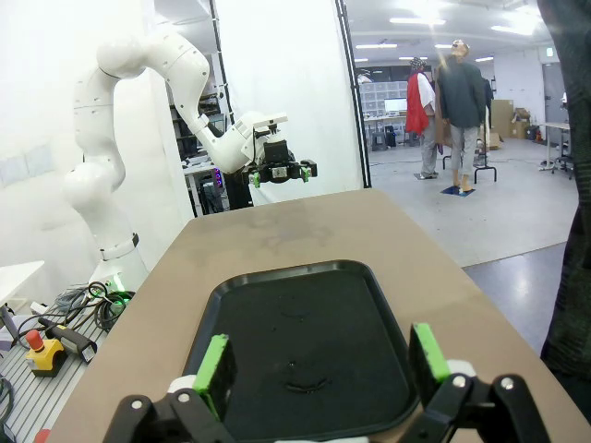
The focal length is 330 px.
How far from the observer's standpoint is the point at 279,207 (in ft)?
3.056

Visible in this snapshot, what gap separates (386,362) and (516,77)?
7.772m

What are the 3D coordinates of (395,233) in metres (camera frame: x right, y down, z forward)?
(0.207, 0.004, 0.663)

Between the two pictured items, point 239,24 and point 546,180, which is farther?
point 546,180

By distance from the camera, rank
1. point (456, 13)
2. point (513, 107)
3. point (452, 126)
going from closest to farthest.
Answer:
point (452, 126), point (456, 13), point (513, 107)

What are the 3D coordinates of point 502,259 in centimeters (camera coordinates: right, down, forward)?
(150.4, 20.2, 206.7)

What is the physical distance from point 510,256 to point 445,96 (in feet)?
6.847

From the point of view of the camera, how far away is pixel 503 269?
196.8cm

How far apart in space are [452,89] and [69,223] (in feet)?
12.483

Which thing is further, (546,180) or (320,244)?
(546,180)

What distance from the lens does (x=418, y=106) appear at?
3867 mm

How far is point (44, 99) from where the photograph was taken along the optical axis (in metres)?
1.487

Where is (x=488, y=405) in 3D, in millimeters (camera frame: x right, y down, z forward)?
(61, 55, 82)

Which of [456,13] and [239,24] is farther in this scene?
[456,13]

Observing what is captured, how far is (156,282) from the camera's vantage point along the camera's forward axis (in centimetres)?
62.0

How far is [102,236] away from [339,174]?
75.23 inches

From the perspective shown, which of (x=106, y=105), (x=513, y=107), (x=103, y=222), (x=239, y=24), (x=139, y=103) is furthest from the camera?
(x=513, y=107)

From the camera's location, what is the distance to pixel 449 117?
3352 millimetres

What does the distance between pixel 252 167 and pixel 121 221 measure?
38.5 centimetres

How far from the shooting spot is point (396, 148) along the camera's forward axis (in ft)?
19.694

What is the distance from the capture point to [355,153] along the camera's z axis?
2382 millimetres

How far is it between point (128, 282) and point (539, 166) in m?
5.597

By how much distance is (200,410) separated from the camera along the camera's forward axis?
0.090 meters
